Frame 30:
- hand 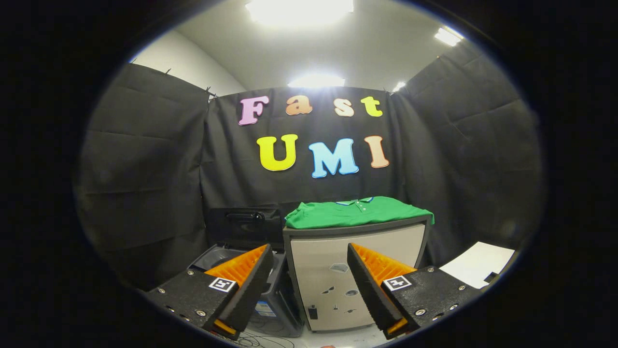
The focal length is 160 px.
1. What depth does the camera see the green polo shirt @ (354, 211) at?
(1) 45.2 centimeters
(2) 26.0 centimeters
1
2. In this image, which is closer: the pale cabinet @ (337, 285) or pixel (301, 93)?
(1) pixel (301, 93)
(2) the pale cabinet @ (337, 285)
2
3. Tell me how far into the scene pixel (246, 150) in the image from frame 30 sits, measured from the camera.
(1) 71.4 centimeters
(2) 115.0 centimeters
2
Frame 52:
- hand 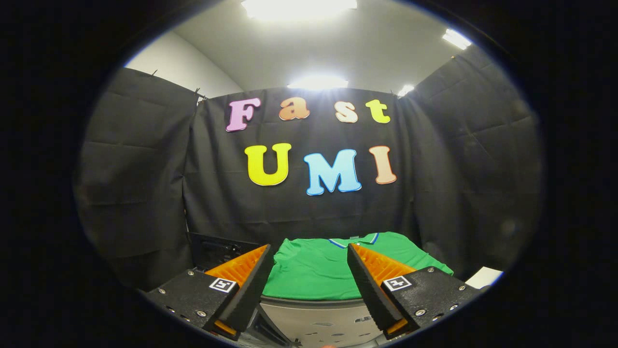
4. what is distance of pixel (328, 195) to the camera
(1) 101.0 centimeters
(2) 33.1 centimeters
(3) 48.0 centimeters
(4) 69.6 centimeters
1
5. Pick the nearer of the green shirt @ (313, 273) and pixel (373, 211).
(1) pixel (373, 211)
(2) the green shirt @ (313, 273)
2
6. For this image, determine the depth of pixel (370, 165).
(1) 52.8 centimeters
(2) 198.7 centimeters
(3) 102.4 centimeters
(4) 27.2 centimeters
3
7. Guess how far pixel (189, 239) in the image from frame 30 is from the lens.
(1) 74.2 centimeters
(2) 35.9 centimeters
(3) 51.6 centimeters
1
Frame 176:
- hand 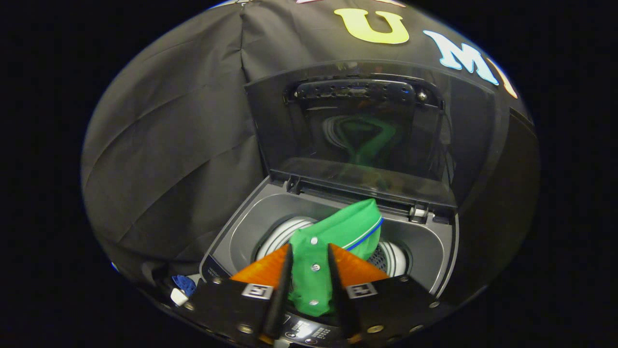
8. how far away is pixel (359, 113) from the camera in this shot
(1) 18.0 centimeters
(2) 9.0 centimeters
1
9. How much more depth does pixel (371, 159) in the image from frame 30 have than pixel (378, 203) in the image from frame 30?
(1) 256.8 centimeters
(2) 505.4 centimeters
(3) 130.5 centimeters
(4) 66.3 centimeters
4
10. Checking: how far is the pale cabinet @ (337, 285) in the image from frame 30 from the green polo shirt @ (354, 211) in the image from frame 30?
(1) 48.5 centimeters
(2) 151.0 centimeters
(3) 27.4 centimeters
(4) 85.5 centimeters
3
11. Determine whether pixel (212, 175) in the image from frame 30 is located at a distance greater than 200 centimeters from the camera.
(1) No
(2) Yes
1
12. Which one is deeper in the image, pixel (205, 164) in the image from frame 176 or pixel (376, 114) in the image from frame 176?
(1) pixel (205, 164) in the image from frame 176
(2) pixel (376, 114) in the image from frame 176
1
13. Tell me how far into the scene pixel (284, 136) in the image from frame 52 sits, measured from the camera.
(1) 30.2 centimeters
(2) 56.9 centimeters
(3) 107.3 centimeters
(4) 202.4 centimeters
3
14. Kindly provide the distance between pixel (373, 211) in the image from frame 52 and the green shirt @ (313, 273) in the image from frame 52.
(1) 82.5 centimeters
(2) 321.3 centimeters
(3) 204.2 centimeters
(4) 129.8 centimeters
1
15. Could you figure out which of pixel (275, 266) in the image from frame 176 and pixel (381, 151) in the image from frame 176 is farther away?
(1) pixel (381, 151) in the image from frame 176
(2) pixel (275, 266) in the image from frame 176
1
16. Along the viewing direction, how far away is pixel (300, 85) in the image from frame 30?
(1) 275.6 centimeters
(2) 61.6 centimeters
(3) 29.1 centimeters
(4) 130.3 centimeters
4
